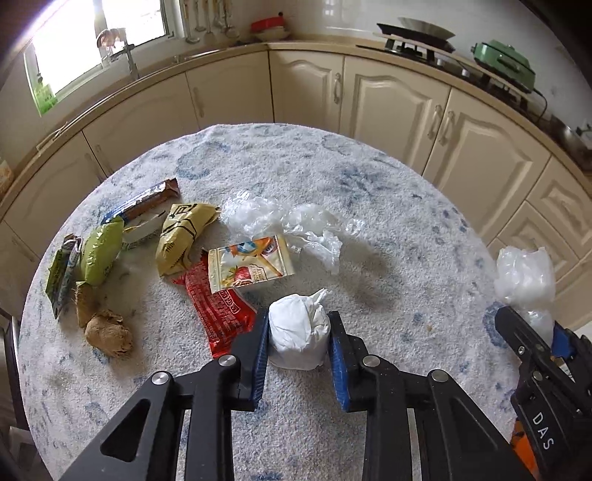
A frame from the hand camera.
Prompt: Depth-wise, how much farther is the red wrapper at (218, 307) than the white paper wad at (298, 335) (mm)? Just the number.
Response: 36

Prompt: How far is the red wrapper at (218, 307) from the table at (370, 207) (mm)? Just the number.
Response: 144

Prompt: Where along the depth axis is the table at (370, 207), counting from the camera (mm)? Just the number.
Response: 187

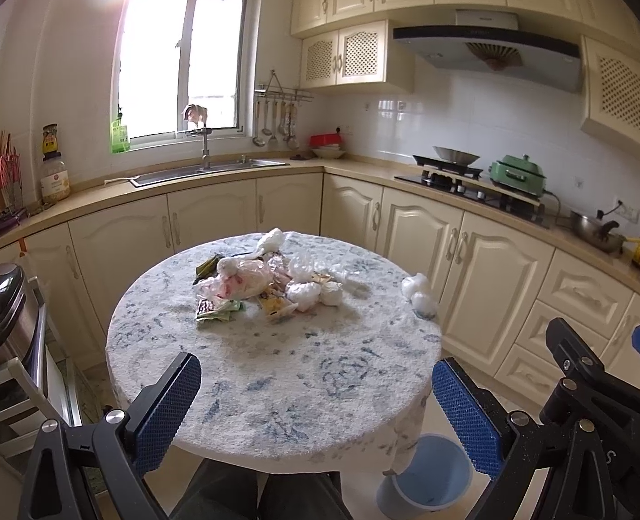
Prompt: Depth-wise, how much farther is pixel (492, 128) than the worktop at (269, 368) (mm)? Just the number.
Response: 909

Prompt: How far is pixel (380, 504) from the worktop at (269, 368) (mm)? Just the number.
Response: 732

Prompt: Where along the depth axis is pixel (380, 504), counting from the camera (mm)? Just the number.
Response: 600

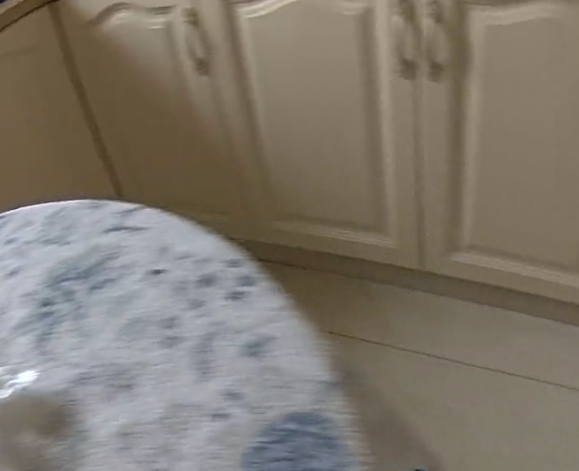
Prompt: Depth-wise, how much farther is pixel (536, 463) than the round blue-patterned tablecloth at (74, 377) (mm)? Just the number.
Response: 574

Prompt: How far is the round blue-patterned tablecloth at (74, 377) from pixel (289, 92) (mm)? Just the number.
Response: 824

Prompt: Where along the depth axis is pixel (553, 261), counting from the camera (mm)? Just the number.
Response: 957

